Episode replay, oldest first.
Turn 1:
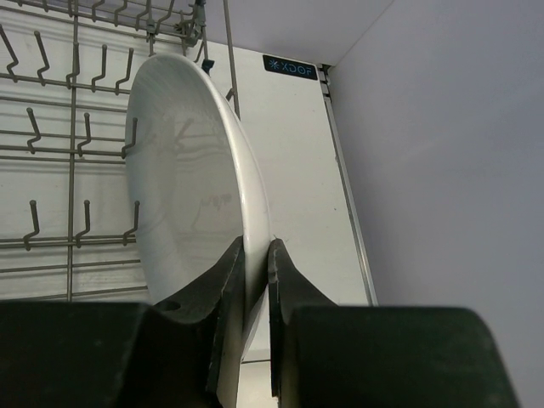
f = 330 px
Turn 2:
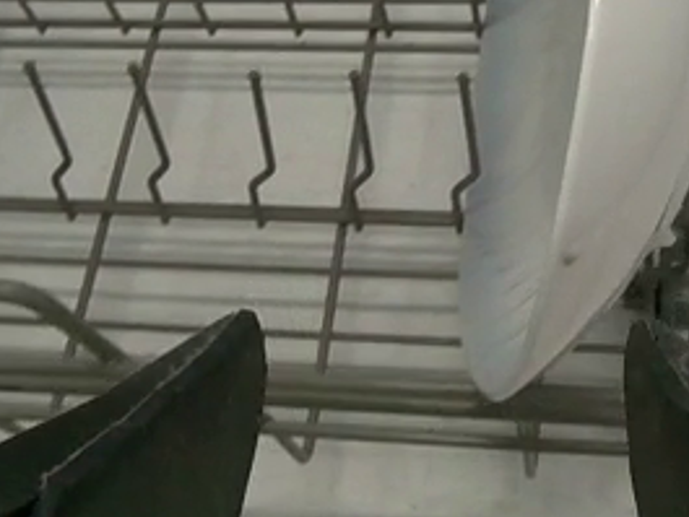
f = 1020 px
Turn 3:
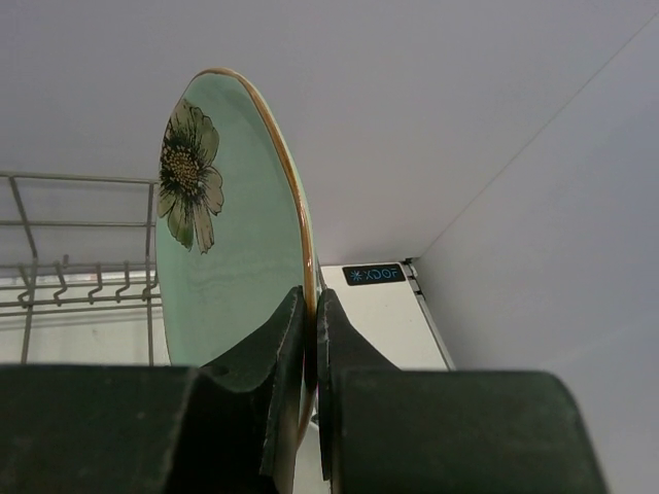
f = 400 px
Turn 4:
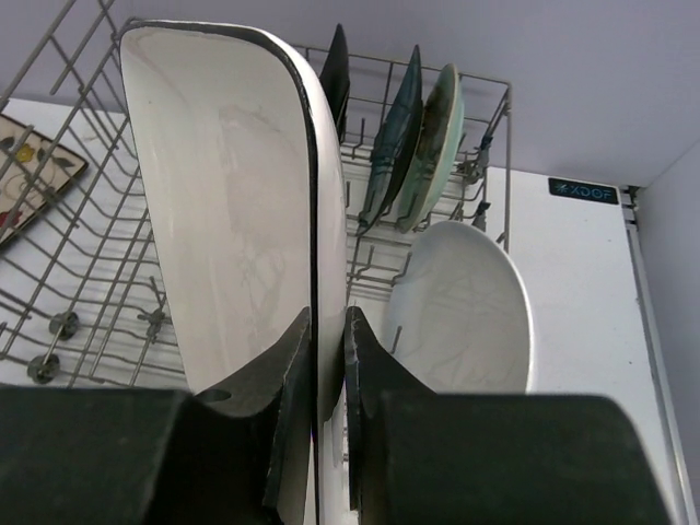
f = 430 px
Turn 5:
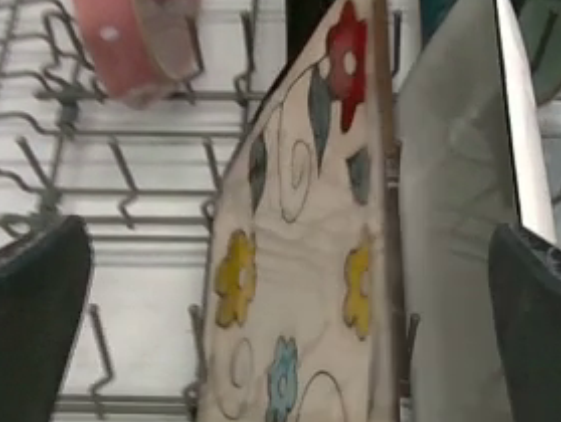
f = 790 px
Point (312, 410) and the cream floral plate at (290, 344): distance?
roughly 3.1 cm
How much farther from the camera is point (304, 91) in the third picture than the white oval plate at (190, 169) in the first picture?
14.4 cm
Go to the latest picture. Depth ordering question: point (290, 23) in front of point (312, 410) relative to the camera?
no
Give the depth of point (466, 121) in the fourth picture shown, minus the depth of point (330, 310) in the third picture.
47.9 cm
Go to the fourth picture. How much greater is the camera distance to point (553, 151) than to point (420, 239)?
roughly 15.3 cm
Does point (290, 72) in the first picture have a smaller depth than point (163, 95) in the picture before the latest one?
no
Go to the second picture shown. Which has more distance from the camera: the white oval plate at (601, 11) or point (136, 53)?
point (136, 53)
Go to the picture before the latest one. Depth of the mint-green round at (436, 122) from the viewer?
roughly 44.4 cm
